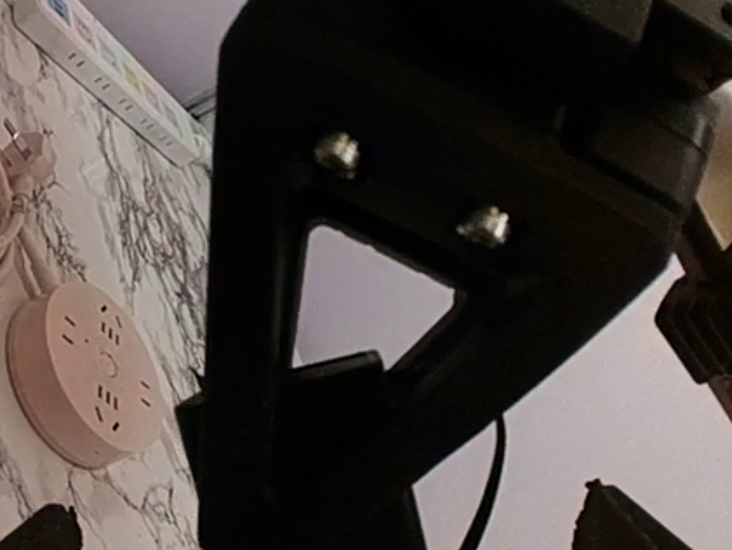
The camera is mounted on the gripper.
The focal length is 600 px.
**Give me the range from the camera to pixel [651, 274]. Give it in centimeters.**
Around 7.1cm.

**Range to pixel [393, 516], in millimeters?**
91mm, roughly.

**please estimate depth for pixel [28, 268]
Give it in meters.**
It's 0.303m away.

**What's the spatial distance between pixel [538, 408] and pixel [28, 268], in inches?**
I'd say 26.1in.

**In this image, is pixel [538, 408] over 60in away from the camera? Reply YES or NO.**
NO.

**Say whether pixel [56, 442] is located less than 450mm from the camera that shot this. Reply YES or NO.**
YES.

